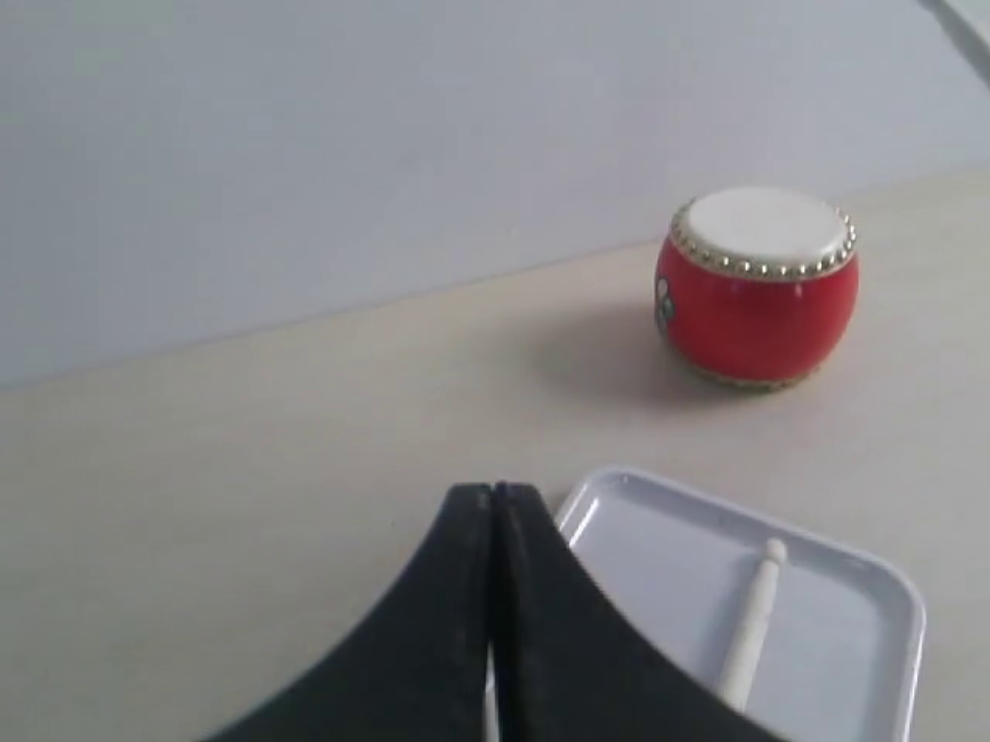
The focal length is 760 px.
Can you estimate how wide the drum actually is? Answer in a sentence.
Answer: From the image, the width of the drum is estimated at 13.5 cm.
